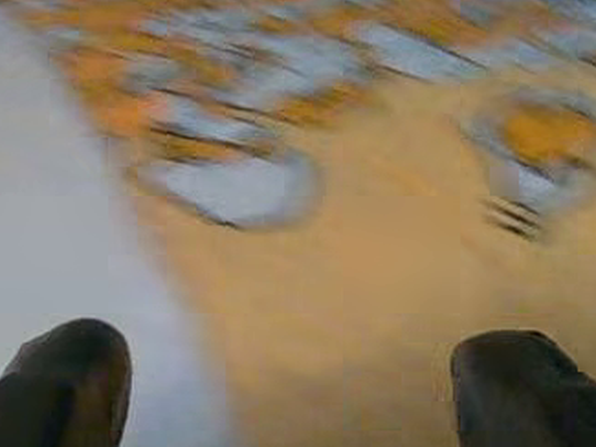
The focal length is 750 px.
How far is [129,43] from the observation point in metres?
1.00

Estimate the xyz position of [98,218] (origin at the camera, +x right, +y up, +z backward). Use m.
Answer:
(-0.154, 0.003, -0.568)

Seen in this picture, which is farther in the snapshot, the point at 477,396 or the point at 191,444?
the point at 191,444

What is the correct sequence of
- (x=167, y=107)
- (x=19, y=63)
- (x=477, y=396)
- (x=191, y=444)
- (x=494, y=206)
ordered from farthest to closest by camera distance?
1. (x=19, y=63)
2. (x=167, y=107)
3. (x=494, y=206)
4. (x=191, y=444)
5. (x=477, y=396)

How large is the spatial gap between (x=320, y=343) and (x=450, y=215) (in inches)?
5.67

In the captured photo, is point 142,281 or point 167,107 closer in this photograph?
point 142,281

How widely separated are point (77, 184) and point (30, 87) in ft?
0.99

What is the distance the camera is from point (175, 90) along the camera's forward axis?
0.80 meters

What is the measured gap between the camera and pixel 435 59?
889 millimetres

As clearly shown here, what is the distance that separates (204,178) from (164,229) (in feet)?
0.27

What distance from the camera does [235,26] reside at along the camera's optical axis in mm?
1071

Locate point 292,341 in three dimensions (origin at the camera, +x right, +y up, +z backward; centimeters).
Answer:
(-0.4, -7.2, -45.1)

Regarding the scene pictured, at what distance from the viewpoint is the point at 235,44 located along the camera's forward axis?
97.3 cm

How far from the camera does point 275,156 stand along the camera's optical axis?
632 millimetres

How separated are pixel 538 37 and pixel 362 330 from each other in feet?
2.07

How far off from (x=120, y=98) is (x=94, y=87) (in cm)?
6.2

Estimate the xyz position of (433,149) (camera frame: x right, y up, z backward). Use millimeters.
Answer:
(111, 60, -636)

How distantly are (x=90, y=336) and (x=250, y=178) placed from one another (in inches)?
19.99

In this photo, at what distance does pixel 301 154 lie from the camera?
0.63 m

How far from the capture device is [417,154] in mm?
626

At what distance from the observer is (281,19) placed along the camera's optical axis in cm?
109.9

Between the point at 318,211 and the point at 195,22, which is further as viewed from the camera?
the point at 195,22

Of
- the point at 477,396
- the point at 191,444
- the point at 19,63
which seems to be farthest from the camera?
the point at 19,63
